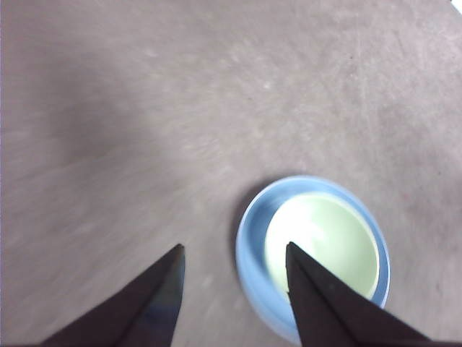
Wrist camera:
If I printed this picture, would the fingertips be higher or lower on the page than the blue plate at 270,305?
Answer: Higher
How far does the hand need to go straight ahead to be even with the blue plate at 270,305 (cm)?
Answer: Approximately 19.6 centimeters
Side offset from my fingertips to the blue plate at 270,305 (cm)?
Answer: Right 3.8 centimeters
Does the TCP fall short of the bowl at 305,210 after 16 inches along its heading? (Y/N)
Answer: N
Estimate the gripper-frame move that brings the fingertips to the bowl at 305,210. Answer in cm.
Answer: Right 8.8 centimeters / down 12.0 centimeters / forward 27.4 centimeters
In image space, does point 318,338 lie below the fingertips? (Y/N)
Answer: Y
